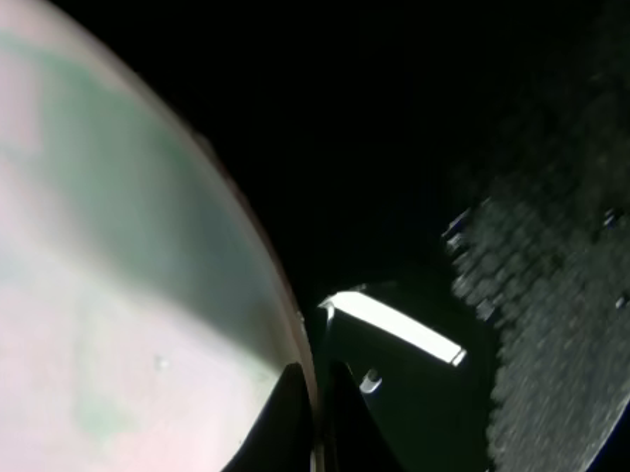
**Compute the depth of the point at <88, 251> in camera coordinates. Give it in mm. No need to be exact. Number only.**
111

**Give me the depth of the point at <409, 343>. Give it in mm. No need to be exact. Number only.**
121

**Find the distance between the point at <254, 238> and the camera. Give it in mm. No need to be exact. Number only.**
107

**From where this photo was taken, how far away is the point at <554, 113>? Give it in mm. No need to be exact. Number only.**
98

